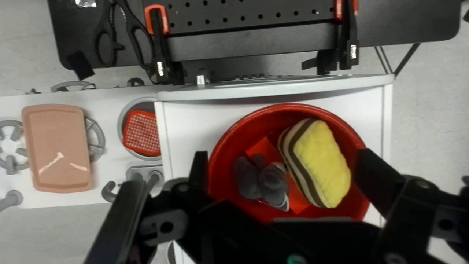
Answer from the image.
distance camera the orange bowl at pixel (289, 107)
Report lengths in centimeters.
24.1 cm
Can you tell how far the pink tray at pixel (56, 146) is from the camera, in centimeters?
66.9 cm
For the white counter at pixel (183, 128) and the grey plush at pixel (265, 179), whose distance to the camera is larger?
The white counter
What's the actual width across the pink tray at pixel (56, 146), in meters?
0.148 m
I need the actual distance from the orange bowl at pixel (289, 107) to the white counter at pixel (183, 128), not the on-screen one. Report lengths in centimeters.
12.1 cm
